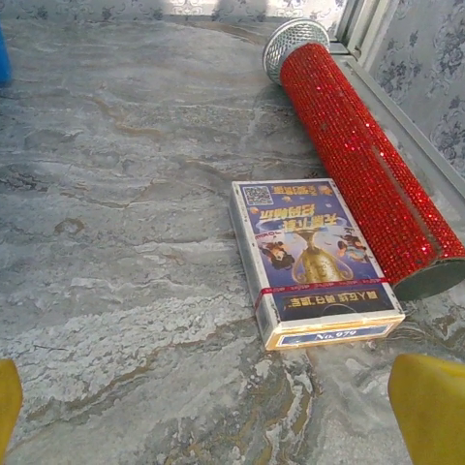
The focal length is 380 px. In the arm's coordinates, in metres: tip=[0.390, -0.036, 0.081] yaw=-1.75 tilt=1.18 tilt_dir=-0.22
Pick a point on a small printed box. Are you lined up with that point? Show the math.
Small printed box: pixel (320, 288)
Where the gripper would land if lowered vertically: (192, 442)
Offset right in the picture ≈ 0.055 m
Offset up in the picture ≈ 0.057 m
Picture right, in the arm's axes = (cos(yaw), sin(yaw)) = (cos(-1.75), sin(-1.75)) = (-0.178, -0.984)
Picture up, in the arm's axes = (-sin(yaw), cos(yaw)) = (0.984, -0.178)
Move = offset right × picture right + offset up × picture up = 0.055 × (-0.178, -0.984) + 0.057 × (0.984, -0.178) = (0.046, -0.064) m
Goal = tip + move = (0.390, -0.036) + (0.046, -0.064) = (0.436, -0.100) m
Length of the move = √(0.046² + (-0.064)²) = 0.079 m
Lined up (within 0.02 m)? 0.079 ≥ 0.02, so no
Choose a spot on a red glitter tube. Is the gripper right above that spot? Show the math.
Red glitter tube: pixel (423, 259)
Where the gripper would land if lowered vertically: (192, 442)
Offset right in the picture ≈ 0.098 m
Offset up in the picture ≈ 0.063 m
Picture right, in the arm's axes = (cos(yaw), sin(yaw)) = (cos(-1.75), sin(-1.75)) = (-0.178, -0.984)
Picture up, in the arm's axes = (-sin(yaw), cos(yaw)) = (0.984, -0.178)
Move = offset right × picture right + offset up × picture up = 0.098 × (-0.178, -0.984) + 0.063 × (0.984, -0.178) = (0.045, -0.108) m
Goal = tip + move = (0.390, -0.036) + (0.045, -0.108) = (0.435, -0.144) m
Length of the move = √(0.045² + (-0.108)²) = 0.117 m
Lined up (within 0.02 m)? 0.117 ≥ 0.02, so no
